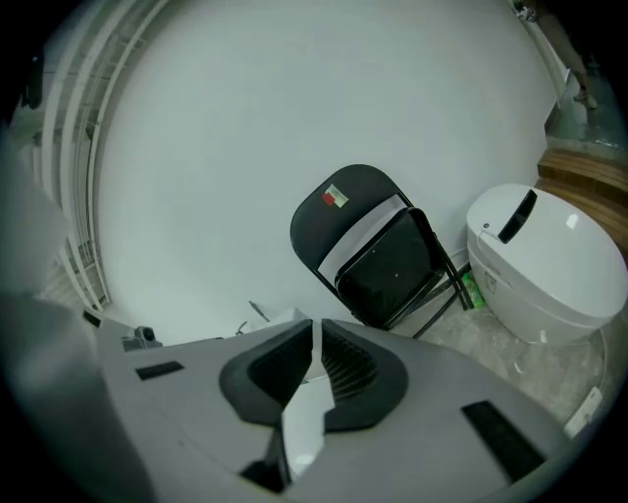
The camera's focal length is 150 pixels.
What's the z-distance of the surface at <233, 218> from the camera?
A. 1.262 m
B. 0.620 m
B
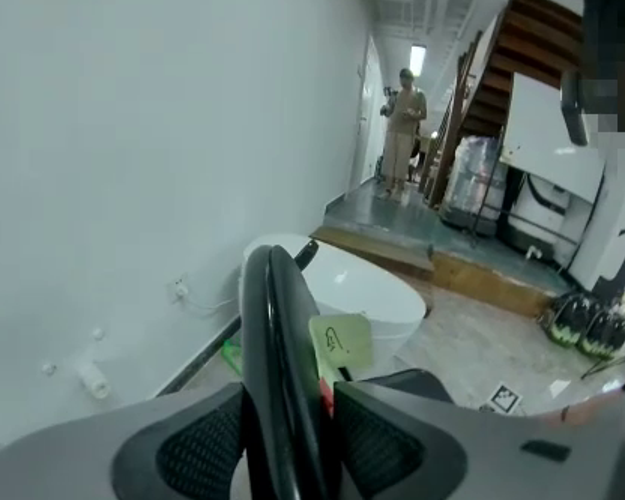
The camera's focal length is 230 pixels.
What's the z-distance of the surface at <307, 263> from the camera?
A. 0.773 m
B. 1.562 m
A
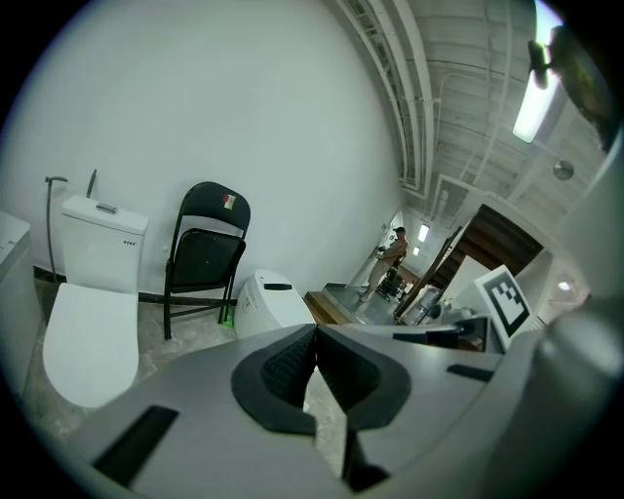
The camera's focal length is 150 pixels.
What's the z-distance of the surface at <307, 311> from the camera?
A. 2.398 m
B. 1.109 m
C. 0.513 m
B
